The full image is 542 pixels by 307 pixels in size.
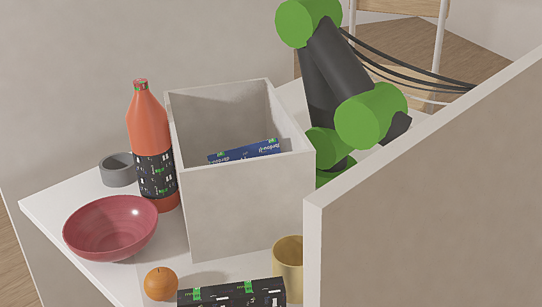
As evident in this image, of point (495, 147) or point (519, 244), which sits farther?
point (519, 244)

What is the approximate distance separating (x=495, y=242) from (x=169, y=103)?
0.741m

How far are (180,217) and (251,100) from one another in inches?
13.65

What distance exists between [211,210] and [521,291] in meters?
0.692

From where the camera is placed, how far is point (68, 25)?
1.275 m

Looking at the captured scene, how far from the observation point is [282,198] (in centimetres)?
101.7

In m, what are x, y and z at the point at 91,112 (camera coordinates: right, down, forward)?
(-0.489, -0.112, 1.402)

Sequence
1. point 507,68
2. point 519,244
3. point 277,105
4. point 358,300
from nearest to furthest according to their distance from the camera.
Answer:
1. point 358,300
2. point 507,68
3. point 519,244
4. point 277,105

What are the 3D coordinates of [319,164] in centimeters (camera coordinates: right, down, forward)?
(11.5, 2.5, 123.2)

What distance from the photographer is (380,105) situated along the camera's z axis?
98.2cm

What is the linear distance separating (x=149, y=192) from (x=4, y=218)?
1364 millimetres

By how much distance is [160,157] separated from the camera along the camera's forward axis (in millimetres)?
1123

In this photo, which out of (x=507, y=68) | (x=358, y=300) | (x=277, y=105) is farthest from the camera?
(x=277, y=105)

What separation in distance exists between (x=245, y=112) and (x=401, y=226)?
836 mm

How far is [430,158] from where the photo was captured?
0.520 meters

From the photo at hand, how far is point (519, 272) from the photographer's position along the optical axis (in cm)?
103.0

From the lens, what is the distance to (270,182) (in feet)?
3.251

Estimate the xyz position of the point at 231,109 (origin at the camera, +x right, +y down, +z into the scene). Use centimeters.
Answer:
(-10.1, -11.1, 130.5)

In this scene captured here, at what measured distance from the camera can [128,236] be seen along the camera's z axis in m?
1.118

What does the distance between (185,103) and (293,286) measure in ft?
1.833

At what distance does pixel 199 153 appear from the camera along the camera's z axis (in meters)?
1.345

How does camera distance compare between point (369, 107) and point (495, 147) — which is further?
point (369, 107)
